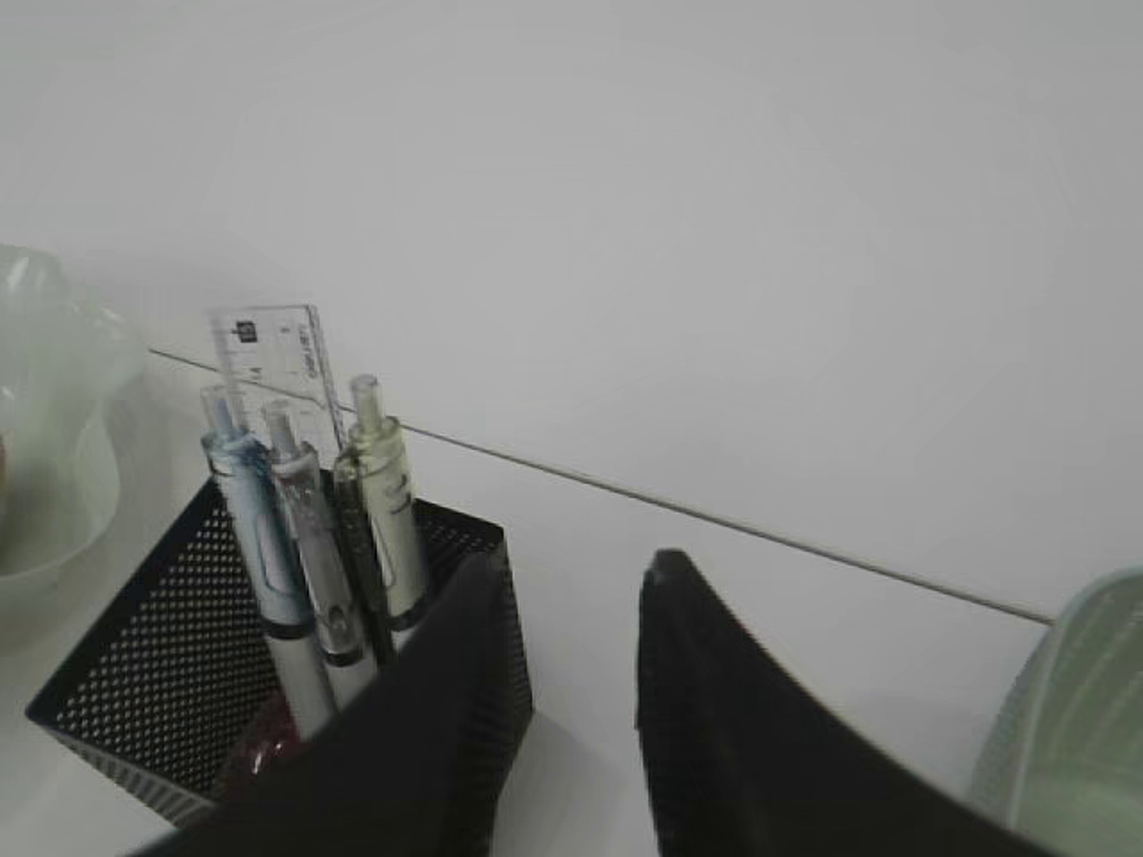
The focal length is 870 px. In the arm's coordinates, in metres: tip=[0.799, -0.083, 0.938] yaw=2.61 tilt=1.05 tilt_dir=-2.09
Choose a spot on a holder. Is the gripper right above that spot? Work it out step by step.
Holder: pixel (483, 599)
Where the gripper would land: (571, 816)
Error right in the image ≈ -0.010 m
Error up in the image ≈ -0.011 m (as if seen from straight overhead; perspective puts the point's pixel above the landing spot)
Image right, in the arm's axes = (cos(yaw), sin(yaw)) = (cos(2.61), sin(2.61)) = (-0.862, 0.507)
Image up, in the arm's axes = (-sin(yaw), cos(yaw)) = (-0.507, -0.862)
Move = error right × image right + error up × image up = -0.010 × (-0.862, 0.507) + (-0.011) × (-0.507, -0.862) = (0.014, 0.004) m
Goal = tip + move = (0.799, -0.083) + (0.014, 0.004) = (0.813, -0.079) m
Length of the move = √(0.014² + 0.004²) = 0.015 m
Lined up (within 0.02 m)? 0.015 < 0.02, so yes
